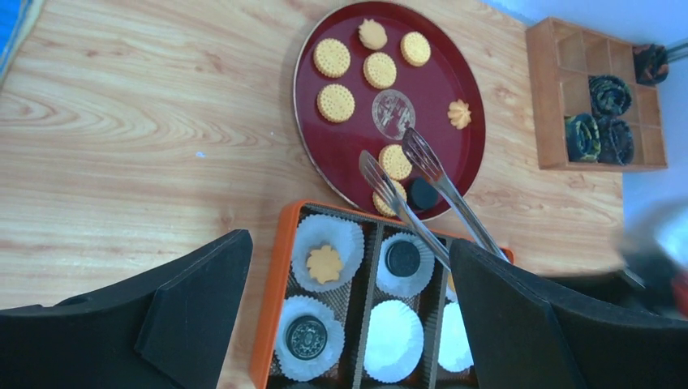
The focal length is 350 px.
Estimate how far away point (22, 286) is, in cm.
29.7
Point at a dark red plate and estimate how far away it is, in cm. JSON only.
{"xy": [431, 85], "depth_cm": 51.7}
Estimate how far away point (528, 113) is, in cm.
61.8
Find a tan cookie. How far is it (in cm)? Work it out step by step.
Pixel: (335, 97)
Opposite edges: (322, 89), (350, 117)
Apparent size = √((350 - 322)² + (117 - 89)²) = 40 px
True size ≈ 4.7 cm
Depth = focal length × true size / apparent size = 350 × 4.7 / 40 = 41.1 cm
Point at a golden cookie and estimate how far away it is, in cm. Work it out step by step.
Pixel: (330, 53)
Opposite edges: (331, 38), (331, 77)
Apparent size = 77 - 38 = 39 px
True size ≈ 5.1 cm
Depth = focal length × true size / apparent size = 350 × 5.1 / 39 = 45.8 cm
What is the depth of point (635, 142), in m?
0.69
